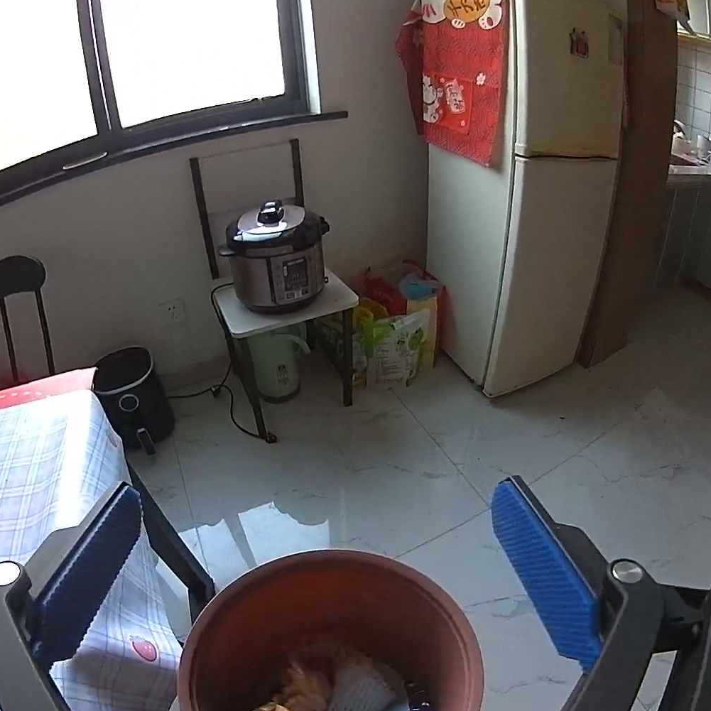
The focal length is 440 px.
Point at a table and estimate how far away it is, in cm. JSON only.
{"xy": [18, 453], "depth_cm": 47.3}
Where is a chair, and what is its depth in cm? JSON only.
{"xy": [15, 276], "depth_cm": 102.6}
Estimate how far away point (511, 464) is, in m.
1.247
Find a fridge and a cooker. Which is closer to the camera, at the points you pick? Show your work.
Fridge: at (537, 182), depth ≈ 100.0 cm
Cooker: at (276, 256), depth ≈ 110.5 cm
Comparison: 100.0 < 110.5
Closer: fridge
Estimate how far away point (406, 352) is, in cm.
151.0
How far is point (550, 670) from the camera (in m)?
0.725
